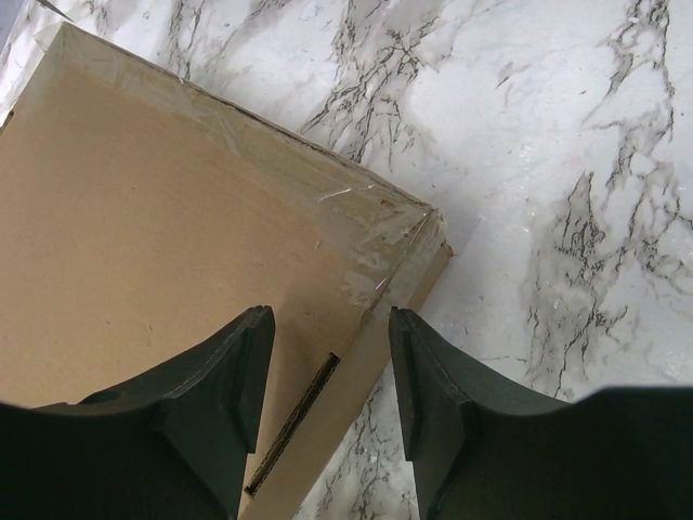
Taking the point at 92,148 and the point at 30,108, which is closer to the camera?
the point at 92,148

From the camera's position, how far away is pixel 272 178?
17.7 centimetres

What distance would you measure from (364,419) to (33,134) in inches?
9.54

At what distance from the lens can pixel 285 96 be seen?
0.264 meters

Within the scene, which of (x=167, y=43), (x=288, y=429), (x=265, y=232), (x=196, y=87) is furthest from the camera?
(x=167, y=43)

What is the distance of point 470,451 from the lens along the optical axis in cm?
6.0

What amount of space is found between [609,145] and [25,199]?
30.0 cm

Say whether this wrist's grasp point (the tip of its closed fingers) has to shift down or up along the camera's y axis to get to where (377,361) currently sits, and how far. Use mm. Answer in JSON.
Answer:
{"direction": "down", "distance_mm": 23}

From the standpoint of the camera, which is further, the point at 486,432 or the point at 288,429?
the point at 288,429

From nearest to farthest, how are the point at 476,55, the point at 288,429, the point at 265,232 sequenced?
the point at 288,429, the point at 265,232, the point at 476,55

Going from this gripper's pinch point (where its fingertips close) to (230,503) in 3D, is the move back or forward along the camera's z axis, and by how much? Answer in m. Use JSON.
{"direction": "back", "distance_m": 0.049}

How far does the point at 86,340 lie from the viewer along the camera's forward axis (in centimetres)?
19.4

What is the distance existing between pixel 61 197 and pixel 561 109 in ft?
0.844

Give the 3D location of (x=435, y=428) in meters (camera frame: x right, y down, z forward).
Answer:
(0.016, 0.031, 0.081)

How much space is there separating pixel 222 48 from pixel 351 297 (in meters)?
0.230

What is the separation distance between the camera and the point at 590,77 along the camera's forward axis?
0.202 metres

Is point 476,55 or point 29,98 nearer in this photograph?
point 476,55

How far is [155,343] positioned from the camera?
0.180m

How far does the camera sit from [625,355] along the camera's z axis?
0.573ft

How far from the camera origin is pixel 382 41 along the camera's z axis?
9.73 inches

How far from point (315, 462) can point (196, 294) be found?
0.092 meters

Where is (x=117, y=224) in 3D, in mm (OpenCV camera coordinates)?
(-112, -19, 202)

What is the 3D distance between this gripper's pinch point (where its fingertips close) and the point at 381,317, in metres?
0.022

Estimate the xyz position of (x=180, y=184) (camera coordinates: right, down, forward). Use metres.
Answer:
(-0.078, -0.037, 0.193)

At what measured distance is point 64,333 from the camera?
200mm

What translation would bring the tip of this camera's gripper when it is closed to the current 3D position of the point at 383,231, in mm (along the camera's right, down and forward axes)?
(19, -31, 6)

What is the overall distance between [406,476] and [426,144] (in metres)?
0.164
